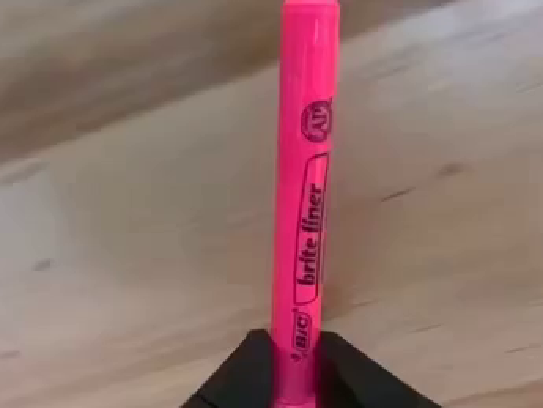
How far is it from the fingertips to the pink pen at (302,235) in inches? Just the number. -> 1.3
